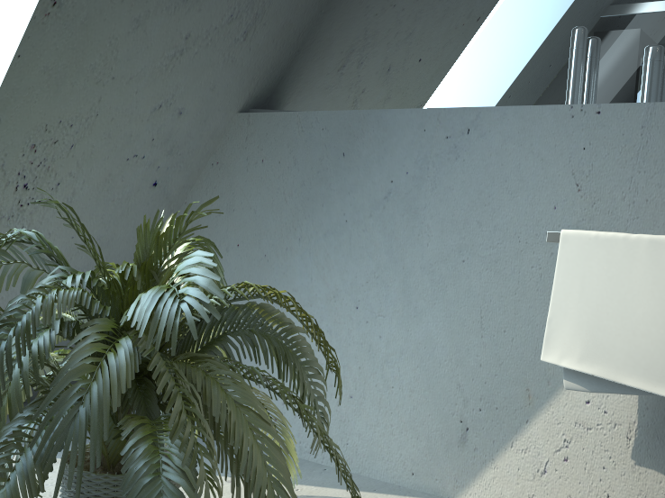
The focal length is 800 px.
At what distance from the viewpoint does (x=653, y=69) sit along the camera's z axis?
2.18 metres

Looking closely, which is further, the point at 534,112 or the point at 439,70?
the point at 439,70

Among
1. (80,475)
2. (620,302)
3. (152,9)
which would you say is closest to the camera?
(80,475)

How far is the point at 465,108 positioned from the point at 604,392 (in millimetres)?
949

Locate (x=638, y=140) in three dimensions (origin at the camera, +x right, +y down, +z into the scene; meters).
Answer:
(0.83, -0.29, 2.18)

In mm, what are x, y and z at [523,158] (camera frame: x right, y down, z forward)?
(561, -267, 2361)

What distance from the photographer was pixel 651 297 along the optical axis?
196 cm

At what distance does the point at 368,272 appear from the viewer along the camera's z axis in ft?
8.73

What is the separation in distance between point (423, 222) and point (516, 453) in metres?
0.76

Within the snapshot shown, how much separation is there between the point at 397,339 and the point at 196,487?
4.27ft

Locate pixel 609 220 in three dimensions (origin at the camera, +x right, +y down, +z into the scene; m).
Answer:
(0.77, -0.08, 2.22)

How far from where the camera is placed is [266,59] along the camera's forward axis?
289 centimetres

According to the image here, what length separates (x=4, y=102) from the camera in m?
2.29

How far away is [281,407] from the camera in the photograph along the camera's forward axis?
287 cm

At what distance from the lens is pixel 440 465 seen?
8.24 ft

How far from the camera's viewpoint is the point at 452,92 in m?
2.62

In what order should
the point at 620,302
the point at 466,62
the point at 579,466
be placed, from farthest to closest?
1. the point at 466,62
2. the point at 579,466
3. the point at 620,302

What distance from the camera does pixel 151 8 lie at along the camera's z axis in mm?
2404

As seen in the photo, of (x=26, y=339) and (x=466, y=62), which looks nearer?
(x=26, y=339)

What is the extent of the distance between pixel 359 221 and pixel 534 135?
2.13 ft

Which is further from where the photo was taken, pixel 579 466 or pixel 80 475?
pixel 579 466

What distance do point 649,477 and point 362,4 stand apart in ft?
5.86

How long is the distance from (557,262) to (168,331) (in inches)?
43.2
